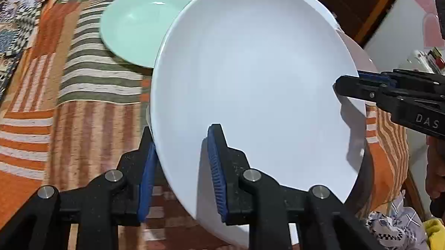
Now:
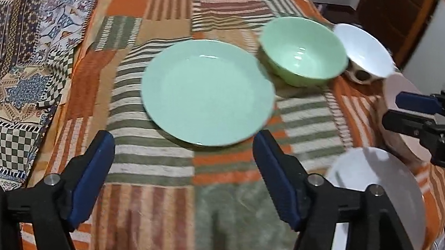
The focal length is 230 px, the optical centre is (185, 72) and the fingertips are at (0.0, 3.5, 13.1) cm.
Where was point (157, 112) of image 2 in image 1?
[113, 43]
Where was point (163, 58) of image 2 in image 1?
[120, 2]
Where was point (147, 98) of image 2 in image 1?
[104, 32]
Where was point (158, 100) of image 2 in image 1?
[114, 35]
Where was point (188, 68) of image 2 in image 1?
[142, 11]
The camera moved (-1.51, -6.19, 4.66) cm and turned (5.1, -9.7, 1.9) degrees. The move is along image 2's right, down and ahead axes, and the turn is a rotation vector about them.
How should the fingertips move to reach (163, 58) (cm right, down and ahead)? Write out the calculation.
Match in image 1: (120, 2)
Lens distortion: too large to triangulate
Depth ≈ 34.9 cm
Right of the camera ≈ -3.3 cm
Down from the camera ≈ -2.3 cm
Offset = (right, down, depth) - fingertips = (-3.3, -2.3, 34.9) - (0.0, 3.5, 13.1) = (-3.3, -5.8, 21.8) cm
Between the fingers? no
